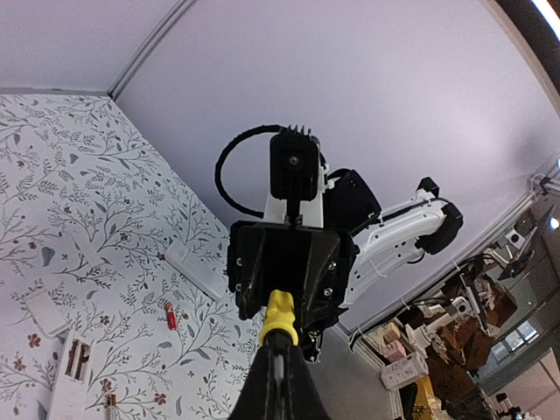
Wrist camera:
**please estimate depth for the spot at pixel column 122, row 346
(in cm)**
I'd say 31.6 cm.

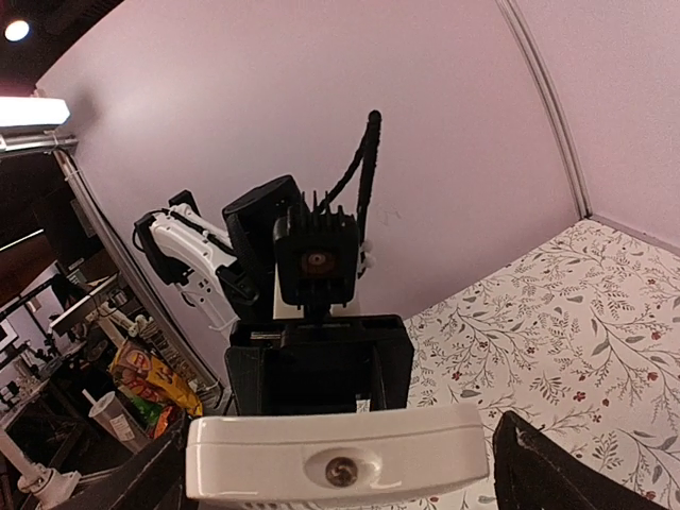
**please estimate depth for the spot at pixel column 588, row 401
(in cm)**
I'd say 36.4 cm.

